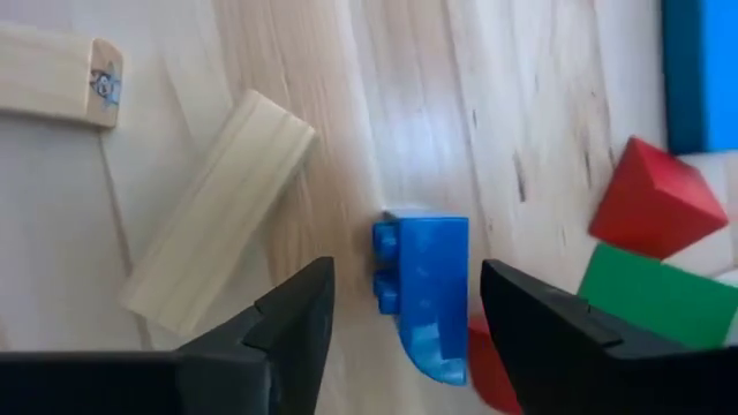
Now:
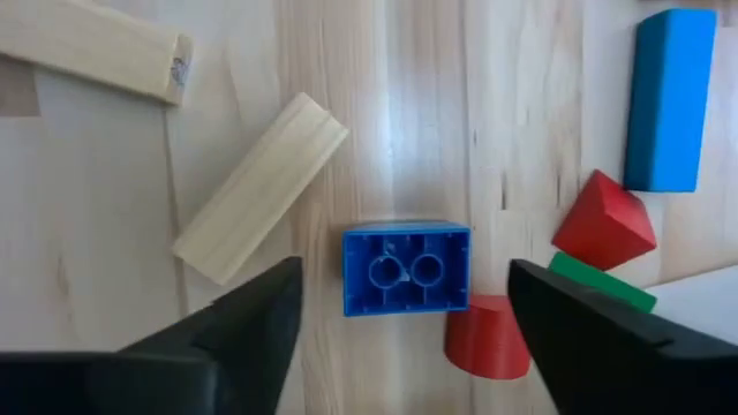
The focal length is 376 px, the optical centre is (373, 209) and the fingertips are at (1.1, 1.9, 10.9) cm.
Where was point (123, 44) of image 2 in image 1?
[27, 60]
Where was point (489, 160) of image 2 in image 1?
[496, 142]
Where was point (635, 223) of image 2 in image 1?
[694, 195]
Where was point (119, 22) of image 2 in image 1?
[18, 35]
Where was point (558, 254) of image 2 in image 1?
[599, 246]
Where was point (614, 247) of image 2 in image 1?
[670, 229]
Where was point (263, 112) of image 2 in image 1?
[215, 123]
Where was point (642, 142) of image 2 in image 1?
[687, 94]
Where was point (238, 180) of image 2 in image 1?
[188, 204]
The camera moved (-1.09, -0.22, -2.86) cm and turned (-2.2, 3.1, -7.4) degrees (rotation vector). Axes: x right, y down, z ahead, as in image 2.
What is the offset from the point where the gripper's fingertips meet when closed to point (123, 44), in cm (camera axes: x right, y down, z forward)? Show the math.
In image 1: (27, 60)
Lens distortion: small
Corrected for the turn = (27, 60) rotated by (2.2, -3.1, 7.4) degrees = (5, -14)
Disparity in x = 5 - 123 = -118 px
Pixels from centre = 5 - 373 = -368 px
Depth = (focal length * move right - pixels from centre * move ahead) / disparity = (376 * (-1.09) - (-368) * (-2.86)) / (-118) = (-409.84 - 1052.48) / (-118) = -1462.32 / (-118) = 12.4 cm
Right of the camera: about -8.4 cm
Down from the camera: about -5.5 cm
From the fingertips = (right, down, depth) - fingertips = (-8.4, -5.5, 12.4) - (1.1, 1.9, 10.9) = (-9.5, -7.4, 1.5) cm
Would the fingertips close on that exact spot? no
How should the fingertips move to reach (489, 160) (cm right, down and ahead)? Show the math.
In image 1: (496, 142)
Lens distortion: small
Corrected for the turn = (496, 142) rotated by (2.2, -3.1, 7.4) degrees = (483, 143)
Disparity in y = 143 - 160 = -17 px
Pixels from centre = 143 - 209 = -66 px
Depth = (focal length * move down - pixels from centre * move ahead) / disparity = (376 * (-0.22) - (-66) * (-2.86)) / (-17) = (-82.72 - 188.76) / (-17) = -271.48 / (-17) = 16.0 cm
Right of the camera = (x - centre x) * depth / focal length = (489 - 373) * 16.0 / 376 = 4.9 cm
Down from the camera = (y - centre y) * depth / focal length = (160 - 209) * 16.0 / 376 = -2.1 cm
From the fingertips = (right, down, depth) - fingertips = (4.9, -2.1, 16.0) - (1.1, 1.9, 10.9) = (3.8, -4.0, 5.1) cm
Would the fingertips close on that exact spot? no
